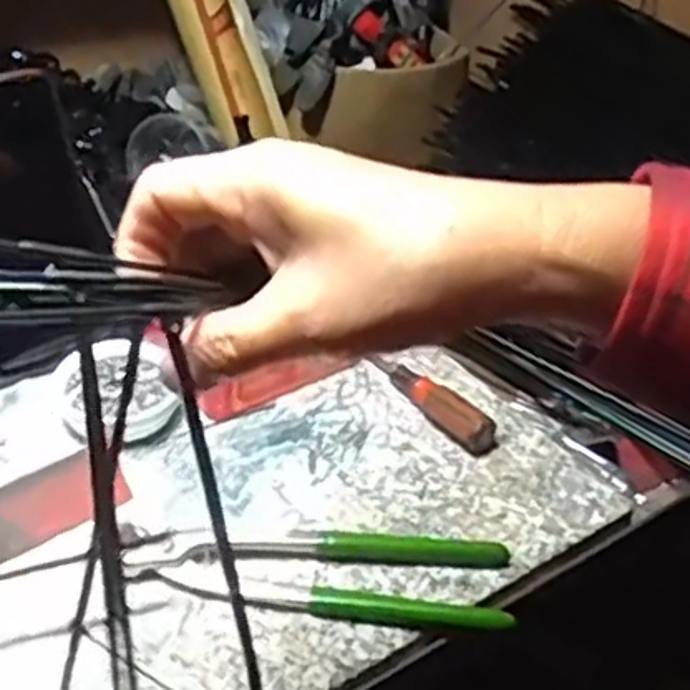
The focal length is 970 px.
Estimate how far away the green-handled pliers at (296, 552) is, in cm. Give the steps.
Edge pixels: (128, 549), (496, 572)
True size parallel to the image plane ~ 18.6 cm
Apparent size = sqrt((496 - 128)**2 + (572 - 549)**2) = 369 px
Depth = focal length * true size / apparent size = 970 * 18.6 / 369 = 48.9 cm
